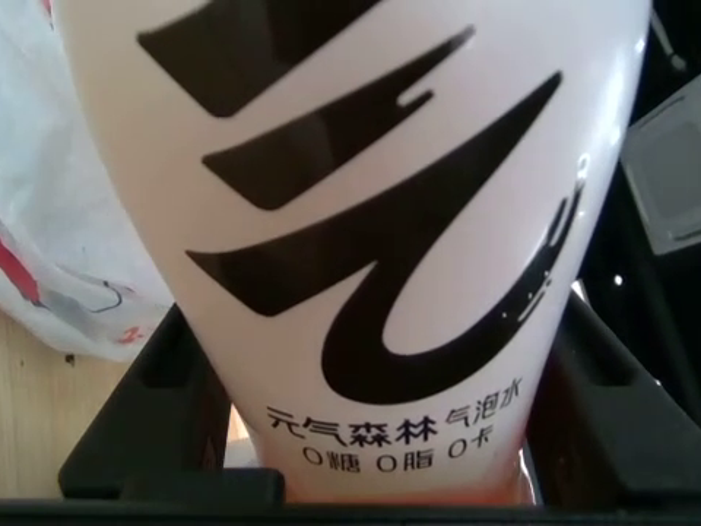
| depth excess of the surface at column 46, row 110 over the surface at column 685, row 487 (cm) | 4.9 |
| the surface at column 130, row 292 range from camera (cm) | 15.6 |
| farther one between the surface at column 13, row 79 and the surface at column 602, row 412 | surface at column 13, row 79 |
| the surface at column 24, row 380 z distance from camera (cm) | 13.2 |
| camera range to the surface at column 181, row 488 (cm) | 6.1 |
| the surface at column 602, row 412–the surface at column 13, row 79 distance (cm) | 13.5 |
